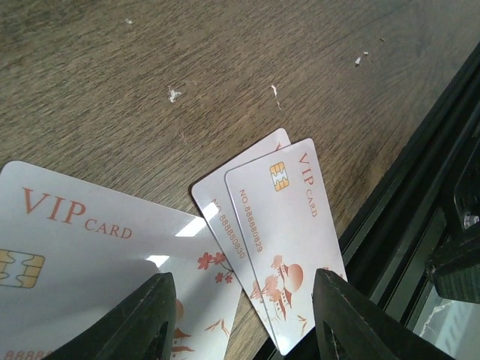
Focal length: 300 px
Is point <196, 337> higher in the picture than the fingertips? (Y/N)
N.
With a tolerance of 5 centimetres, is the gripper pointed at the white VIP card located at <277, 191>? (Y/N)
Y
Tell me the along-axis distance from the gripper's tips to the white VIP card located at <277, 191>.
4.4 centimetres forward.
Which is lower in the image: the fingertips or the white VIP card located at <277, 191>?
The fingertips.
